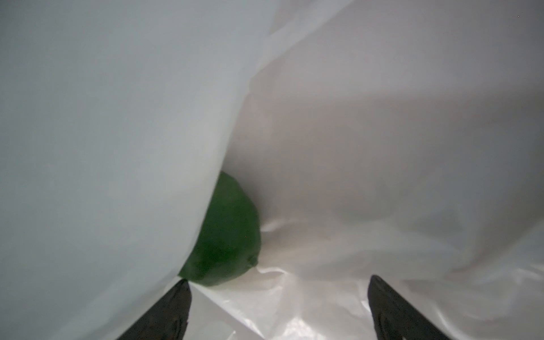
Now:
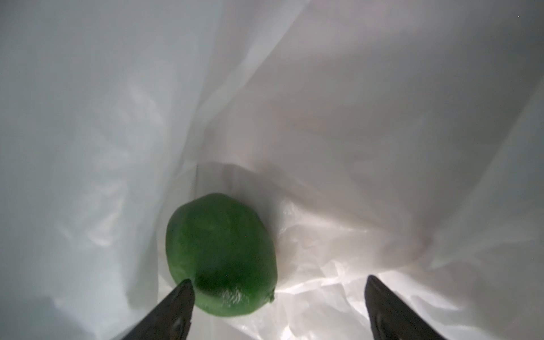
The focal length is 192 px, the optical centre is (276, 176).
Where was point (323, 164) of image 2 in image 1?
[423, 227]
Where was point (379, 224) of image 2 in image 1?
[494, 314]
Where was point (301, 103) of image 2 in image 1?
[403, 149]
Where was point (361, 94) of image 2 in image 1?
[498, 153]
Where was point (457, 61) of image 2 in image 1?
out of view
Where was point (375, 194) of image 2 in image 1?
[495, 277]
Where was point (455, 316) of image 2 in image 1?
out of view
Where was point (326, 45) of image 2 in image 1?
[454, 86]
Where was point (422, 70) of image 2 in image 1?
out of view
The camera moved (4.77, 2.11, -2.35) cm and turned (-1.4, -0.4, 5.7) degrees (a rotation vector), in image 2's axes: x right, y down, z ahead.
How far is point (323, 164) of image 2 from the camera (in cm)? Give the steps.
Same point in image 1: (423, 227)
Lens distortion: small
With the camera's turn undone = (423, 227) rotated by (1.4, 0.4, -5.7) degrees = (428, 207)
Disparity in x = 428 − 323 = 105 px
Pixels from centre = 428 − 276 = 152 px
Depth = (focal length × move right − pixels from centre × move ahead) ÷ disparity = (192 × 4.77 − 152 × (-2.35)) ÷ 105 = (915.84 − (-357.2)) ÷ 105 = 1273.04 ÷ 105 = 12.1 cm
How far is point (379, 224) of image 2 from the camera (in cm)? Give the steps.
Same point in image 1: (494, 314)
Lens distortion: small, but non-square pixels can throw off triangulation
Depth ≈ 11.4 cm
